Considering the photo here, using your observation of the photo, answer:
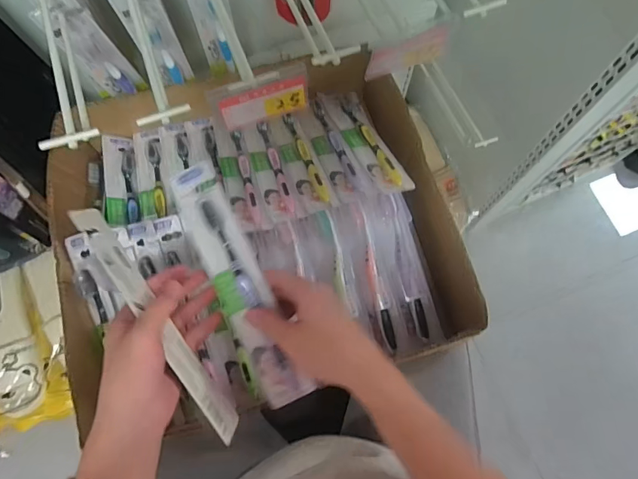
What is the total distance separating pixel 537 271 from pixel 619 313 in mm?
262

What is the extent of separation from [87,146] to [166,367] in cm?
35.3

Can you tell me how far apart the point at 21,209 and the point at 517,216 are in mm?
1066

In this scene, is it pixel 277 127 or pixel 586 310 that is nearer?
pixel 277 127

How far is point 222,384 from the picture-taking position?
511mm

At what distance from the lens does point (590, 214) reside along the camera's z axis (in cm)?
112.4

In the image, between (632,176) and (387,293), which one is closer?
(387,293)

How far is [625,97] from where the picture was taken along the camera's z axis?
60.4 cm

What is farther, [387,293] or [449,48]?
[449,48]

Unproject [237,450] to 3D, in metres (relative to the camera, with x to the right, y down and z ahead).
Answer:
(-0.096, 0.250, 0.535)

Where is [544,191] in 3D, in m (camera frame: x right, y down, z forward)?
(0.541, -0.115, 1.035)

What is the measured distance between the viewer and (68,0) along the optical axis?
1.333ft

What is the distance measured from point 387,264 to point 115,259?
11.56 inches

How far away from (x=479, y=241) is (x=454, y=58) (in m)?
0.535

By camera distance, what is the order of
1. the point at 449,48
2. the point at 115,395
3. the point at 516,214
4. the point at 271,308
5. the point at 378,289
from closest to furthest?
the point at 115,395 < the point at 271,308 < the point at 378,289 < the point at 449,48 < the point at 516,214

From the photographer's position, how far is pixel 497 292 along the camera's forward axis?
115.7 centimetres

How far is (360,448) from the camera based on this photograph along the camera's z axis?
44.9 centimetres

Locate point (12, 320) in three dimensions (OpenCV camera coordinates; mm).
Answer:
(-563, 147, 837)

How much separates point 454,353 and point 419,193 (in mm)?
209

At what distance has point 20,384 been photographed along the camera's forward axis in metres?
0.837

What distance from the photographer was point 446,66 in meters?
0.861

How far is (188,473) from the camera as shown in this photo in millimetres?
510

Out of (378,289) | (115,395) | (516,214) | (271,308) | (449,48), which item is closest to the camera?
(115,395)
